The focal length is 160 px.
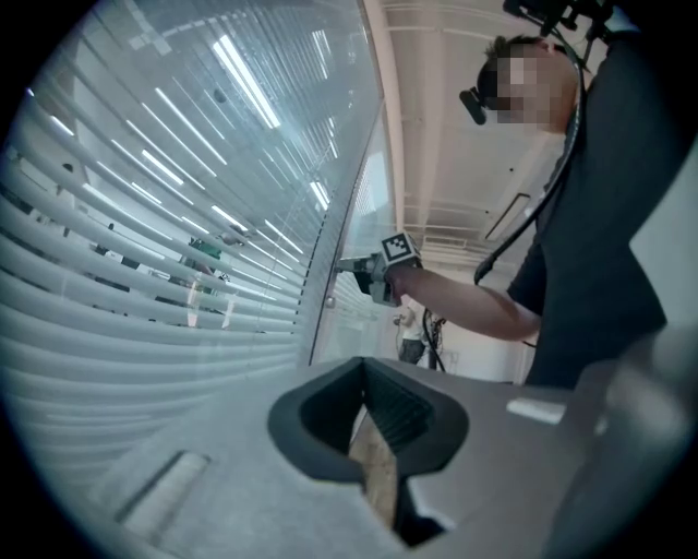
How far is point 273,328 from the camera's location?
266 millimetres

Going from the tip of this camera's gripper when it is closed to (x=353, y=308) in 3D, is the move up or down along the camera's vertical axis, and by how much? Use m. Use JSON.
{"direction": "down", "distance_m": 0.078}

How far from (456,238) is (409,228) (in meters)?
1.141

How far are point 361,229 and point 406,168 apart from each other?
8.627 feet

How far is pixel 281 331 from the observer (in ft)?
0.940

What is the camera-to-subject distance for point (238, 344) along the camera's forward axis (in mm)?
198

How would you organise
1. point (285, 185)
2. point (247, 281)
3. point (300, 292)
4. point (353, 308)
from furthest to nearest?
point (353, 308)
point (300, 292)
point (285, 185)
point (247, 281)

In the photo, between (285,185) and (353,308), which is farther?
(353,308)

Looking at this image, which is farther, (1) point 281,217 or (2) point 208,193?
(1) point 281,217

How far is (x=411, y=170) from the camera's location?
8.229ft

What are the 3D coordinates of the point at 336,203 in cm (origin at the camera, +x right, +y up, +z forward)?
(-4.4, 20.1, 43.0)

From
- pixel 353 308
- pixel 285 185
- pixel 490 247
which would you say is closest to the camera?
pixel 285 185

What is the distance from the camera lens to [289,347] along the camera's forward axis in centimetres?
30.7

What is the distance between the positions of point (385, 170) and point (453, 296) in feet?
4.041

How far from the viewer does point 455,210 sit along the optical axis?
2.970 m

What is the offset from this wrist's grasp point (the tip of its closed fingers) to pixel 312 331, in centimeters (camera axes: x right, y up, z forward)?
(-10.3, -7.7, 26.4)

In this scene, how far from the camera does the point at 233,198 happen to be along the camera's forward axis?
177 mm

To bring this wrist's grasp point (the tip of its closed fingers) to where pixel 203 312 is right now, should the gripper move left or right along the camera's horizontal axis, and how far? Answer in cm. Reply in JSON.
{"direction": "left", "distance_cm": 18.1}

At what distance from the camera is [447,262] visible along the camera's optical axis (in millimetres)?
3593

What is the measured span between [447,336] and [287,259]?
12.988 feet

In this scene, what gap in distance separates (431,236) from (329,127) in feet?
12.102

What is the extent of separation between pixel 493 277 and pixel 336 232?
4.573m

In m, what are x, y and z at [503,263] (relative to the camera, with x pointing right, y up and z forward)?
(3.540, 0.305, 3.061)

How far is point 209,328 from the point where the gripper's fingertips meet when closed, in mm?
188

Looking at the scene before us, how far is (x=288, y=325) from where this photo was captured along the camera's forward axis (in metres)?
0.302

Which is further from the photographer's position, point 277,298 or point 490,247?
point 490,247

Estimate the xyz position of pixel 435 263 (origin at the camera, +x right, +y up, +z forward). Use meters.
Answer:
(2.102, 0.328, 3.891)
